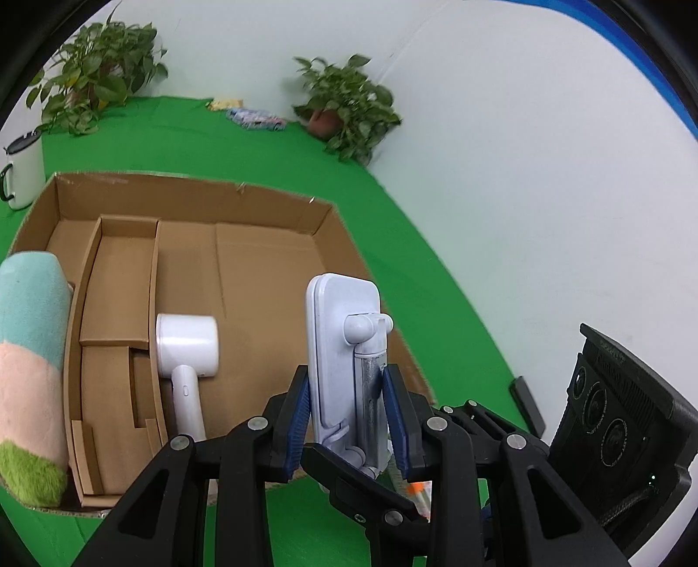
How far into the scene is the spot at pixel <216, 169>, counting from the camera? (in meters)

It's 0.44m away.

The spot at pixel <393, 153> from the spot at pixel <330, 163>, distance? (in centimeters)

It's about 25cm.

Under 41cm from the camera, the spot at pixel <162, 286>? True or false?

true

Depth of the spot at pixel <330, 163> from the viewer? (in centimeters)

I'd estimate 75cm.

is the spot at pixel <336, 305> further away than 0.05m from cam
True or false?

true

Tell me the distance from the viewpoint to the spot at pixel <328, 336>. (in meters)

Close to 0.10m.

